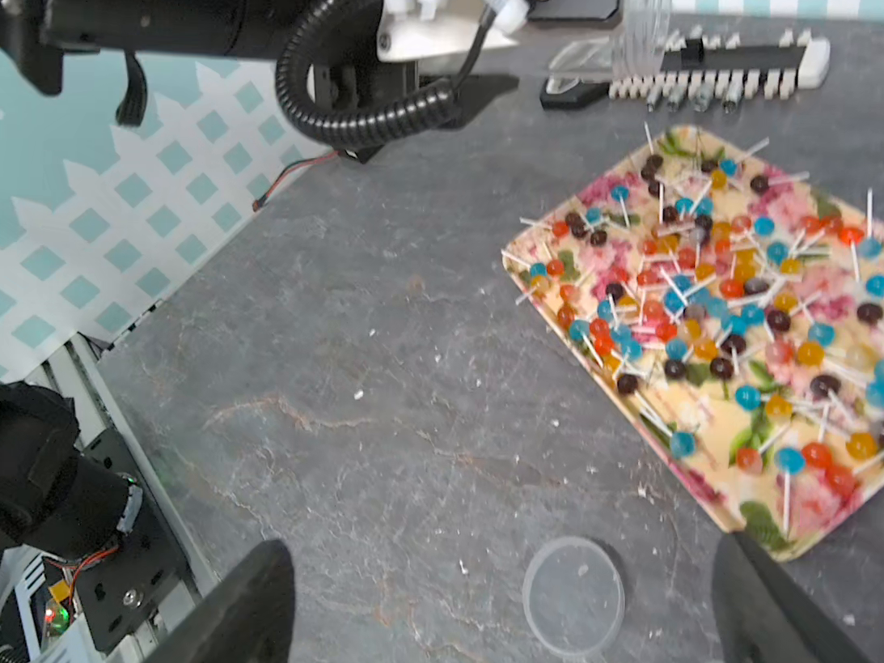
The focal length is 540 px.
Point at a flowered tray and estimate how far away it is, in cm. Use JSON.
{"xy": [792, 342], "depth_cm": 34.8}
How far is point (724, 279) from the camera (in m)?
0.394
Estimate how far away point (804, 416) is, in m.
0.320
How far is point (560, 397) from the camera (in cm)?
39.1
